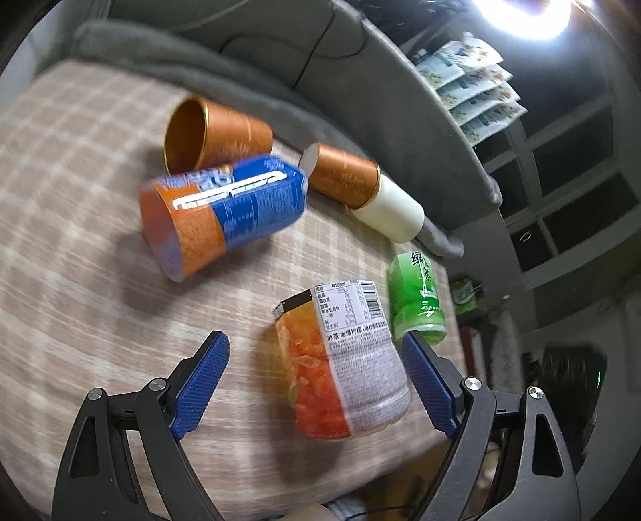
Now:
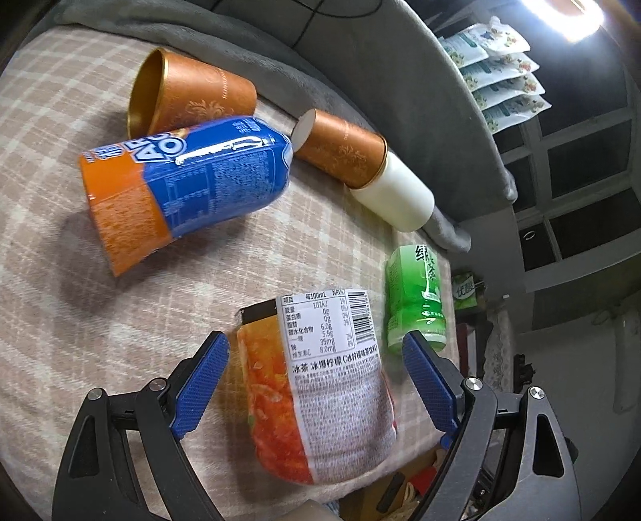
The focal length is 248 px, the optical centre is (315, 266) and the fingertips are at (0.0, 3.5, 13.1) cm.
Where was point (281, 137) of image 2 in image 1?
[299, 172]
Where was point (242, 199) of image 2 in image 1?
[275, 220]
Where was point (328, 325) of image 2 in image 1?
[349, 305]
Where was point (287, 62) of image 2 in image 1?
[289, 101]
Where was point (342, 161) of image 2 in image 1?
[344, 186]
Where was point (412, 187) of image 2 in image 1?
[404, 203]
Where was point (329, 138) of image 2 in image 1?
[332, 169]
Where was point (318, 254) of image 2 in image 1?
[330, 265]
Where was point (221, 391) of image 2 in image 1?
[262, 376]
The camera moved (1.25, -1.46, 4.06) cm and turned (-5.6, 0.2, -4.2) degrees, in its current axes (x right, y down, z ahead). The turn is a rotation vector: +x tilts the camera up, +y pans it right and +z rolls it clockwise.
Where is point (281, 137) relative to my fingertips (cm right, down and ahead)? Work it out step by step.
In image 1: (299, 172)
Lens distortion: too large to triangulate
Estimated depth ≈ 12.6 cm
Right of the camera ≈ -2.0 cm
Down from the camera ≈ -7.4 cm
Offset = (right, down, depth) - fingertips = (-2.0, -7.4, 12.6) - (0.0, 3.5, 13.1) = (-2.0, -10.9, -0.5) cm
Would closing now pinch that exact spot? no
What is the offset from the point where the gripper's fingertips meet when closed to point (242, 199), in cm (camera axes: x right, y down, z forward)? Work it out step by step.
In image 1: (275, 220)
Lens distortion: small
Corrected for the turn = (275, 220) rotated by (5.6, -0.2, 4.2) degrees = (278, 191)
Shift in x = 278 - 242 = 36 px
Pixels from centre = 278 - 315 = -37 px
Depth = (focal length · move right - pixels from centre · move ahead) / shift = (248 · 1.25 - (-37) · 4.06) / 36 = (310 - (-150.22)) / 36 = 460.22 / 36 = 12.8 cm
Right of the camera ≈ -4.0 cm
Down from the camera ≈ -3.7 cm
Offset = (right, down, depth) - fingertips = (-4.0, -3.7, 12.8) - (0.0, 3.5, 13.1) = (-4.0, -7.2, -0.3) cm
Would closing now pinch that exact spot? no
